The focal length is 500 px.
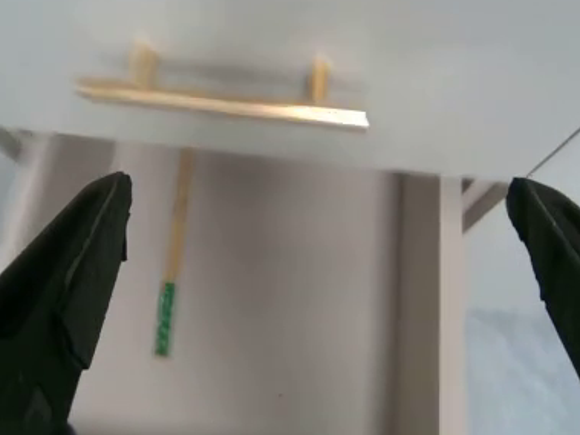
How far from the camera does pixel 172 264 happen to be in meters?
0.514

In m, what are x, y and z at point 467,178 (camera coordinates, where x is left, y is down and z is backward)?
(-0.136, -0.030, -0.384)

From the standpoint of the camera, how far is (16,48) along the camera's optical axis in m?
0.264

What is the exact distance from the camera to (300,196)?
537 mm

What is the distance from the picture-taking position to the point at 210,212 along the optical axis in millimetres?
533

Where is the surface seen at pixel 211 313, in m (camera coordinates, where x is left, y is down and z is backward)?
(0.078, 0.095, -0.500)

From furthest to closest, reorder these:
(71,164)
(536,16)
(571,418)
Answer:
1. (571,418)
2. (71,164)
3. (536,16)

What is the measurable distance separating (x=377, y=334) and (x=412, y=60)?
0.308 meters

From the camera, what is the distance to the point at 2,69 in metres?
0.284

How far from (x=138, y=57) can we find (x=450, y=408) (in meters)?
0.311

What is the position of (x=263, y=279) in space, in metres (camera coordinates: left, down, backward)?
(0.027, 0.063, -0.510)

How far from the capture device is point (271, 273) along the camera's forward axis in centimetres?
51.2

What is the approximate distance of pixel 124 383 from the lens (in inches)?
18.76

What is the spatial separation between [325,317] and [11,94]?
0.333 meters

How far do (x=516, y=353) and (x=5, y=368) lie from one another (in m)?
0.931

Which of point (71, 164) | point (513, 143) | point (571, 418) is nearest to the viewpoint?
point (513, 143)

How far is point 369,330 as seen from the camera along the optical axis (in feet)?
1.617

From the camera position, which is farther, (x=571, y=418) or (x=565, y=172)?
(x=571, y=418)

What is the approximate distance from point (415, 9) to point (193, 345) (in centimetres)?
37.8

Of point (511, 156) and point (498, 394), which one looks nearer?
point (511, 156)

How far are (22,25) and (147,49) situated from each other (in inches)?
2.45

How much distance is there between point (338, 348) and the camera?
1.601 ft
